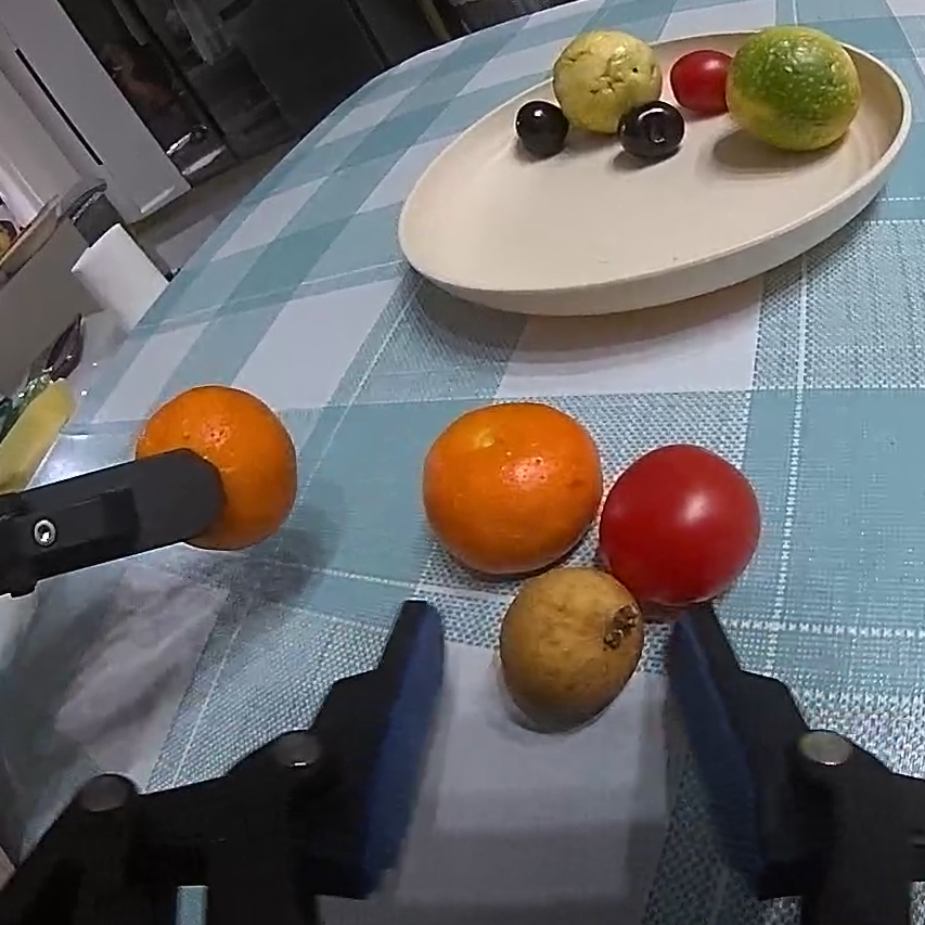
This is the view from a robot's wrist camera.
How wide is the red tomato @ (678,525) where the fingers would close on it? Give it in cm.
about 3cm
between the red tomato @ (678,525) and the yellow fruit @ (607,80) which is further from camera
the yellow fruit
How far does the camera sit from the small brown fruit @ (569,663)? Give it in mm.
about 113mm
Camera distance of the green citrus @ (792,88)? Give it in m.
about 0.18m
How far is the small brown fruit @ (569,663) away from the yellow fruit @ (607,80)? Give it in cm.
about 23cm
